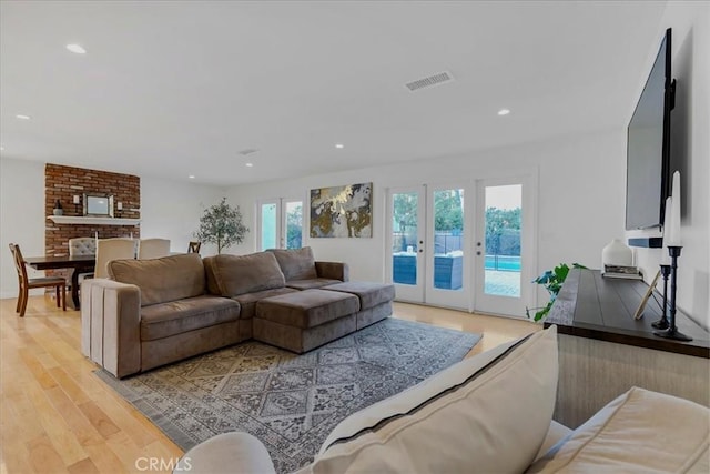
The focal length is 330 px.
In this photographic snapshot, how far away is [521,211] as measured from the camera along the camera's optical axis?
13.9 ft

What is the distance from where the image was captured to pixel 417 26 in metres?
1.89

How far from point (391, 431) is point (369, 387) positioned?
2.10 m

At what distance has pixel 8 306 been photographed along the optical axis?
184 inches

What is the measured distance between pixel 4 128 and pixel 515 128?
579cm

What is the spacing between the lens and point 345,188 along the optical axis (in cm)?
602

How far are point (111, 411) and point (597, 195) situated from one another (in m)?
4.85

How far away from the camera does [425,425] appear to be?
0.47 metres

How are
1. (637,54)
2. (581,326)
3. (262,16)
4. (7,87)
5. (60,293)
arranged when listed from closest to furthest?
(581,326)
(262,16)
(637,54)
(7,87)
(60,293)

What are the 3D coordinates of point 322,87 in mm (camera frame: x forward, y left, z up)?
(2668, 268, 1226)

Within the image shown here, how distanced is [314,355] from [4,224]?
5.93 meters

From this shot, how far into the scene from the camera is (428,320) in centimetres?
420

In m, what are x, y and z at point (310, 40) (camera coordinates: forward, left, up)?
(2.04, 0.28, 1.23)

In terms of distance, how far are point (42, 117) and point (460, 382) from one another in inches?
182

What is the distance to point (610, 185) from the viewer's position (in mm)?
3654

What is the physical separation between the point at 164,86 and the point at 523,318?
4.65m

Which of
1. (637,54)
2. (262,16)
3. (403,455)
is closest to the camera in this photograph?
(403,455)

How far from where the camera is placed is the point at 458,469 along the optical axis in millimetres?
457

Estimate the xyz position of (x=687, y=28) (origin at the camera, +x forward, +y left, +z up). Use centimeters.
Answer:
(141, -144, 90)

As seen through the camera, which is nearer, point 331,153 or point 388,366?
point 388,366

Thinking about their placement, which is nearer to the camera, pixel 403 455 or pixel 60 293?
pixel 403 455

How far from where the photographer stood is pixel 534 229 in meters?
4.11

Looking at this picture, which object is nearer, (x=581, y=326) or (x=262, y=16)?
(x=581, y=326)
